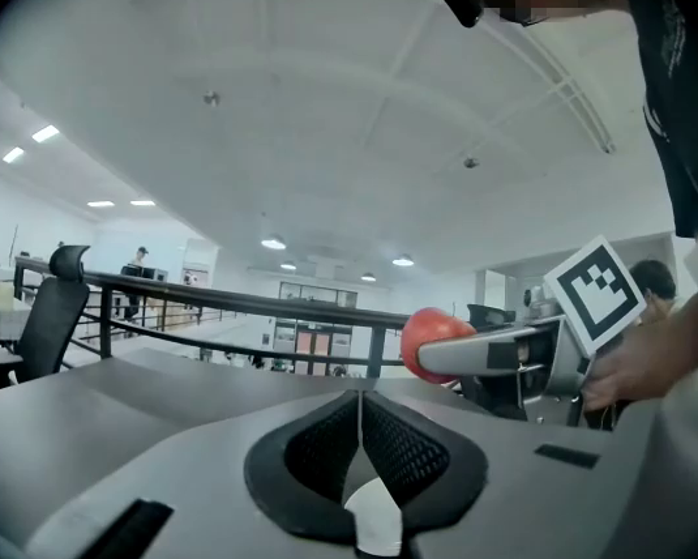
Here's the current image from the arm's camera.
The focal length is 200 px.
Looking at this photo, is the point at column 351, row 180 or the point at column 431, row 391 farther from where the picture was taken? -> the point at column 351, row 180
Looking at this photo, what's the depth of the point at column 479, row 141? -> 2.20m
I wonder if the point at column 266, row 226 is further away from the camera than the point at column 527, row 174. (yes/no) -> yes
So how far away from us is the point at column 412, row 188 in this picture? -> 3.43m
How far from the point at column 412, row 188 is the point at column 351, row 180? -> 1.15m
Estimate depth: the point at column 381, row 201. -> 3.92m
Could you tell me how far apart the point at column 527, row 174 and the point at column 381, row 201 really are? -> 2.73m
